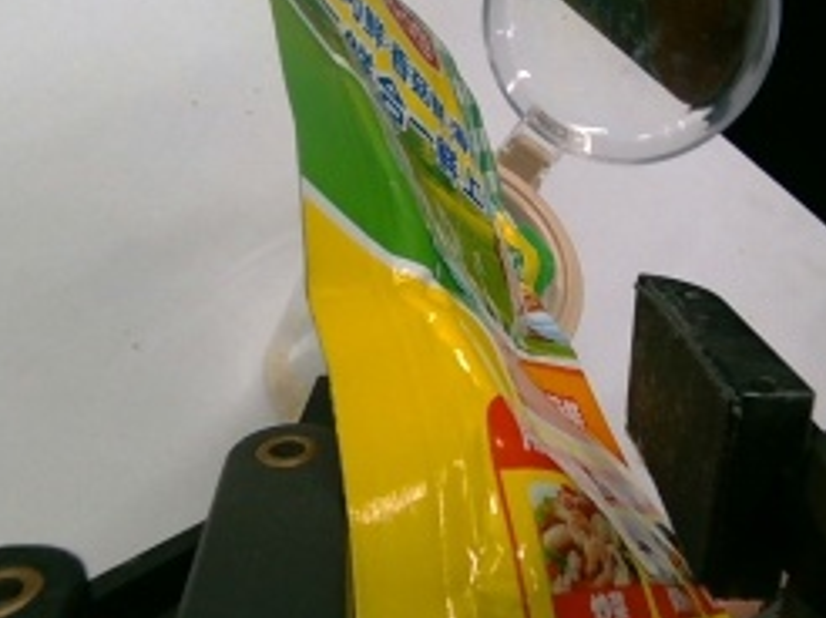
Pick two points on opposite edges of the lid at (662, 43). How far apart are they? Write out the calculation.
Actual size ≈ 7.7 cm
Opposite edges: (488, 43), (773, 43)
Size in the image = 773 - 488 = 285 px
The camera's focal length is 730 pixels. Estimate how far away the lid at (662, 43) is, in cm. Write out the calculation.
Depth = focal length * actual size / size in the image = 730 * 7.7 / 285 = 19.7 cm
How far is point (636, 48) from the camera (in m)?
0.211
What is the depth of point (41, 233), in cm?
25.7
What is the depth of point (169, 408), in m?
0.247
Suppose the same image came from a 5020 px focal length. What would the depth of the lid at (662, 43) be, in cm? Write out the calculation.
Depth = focal length * actual size / size in the image = 5020 * 7.7 / 285 = 135.6 cm
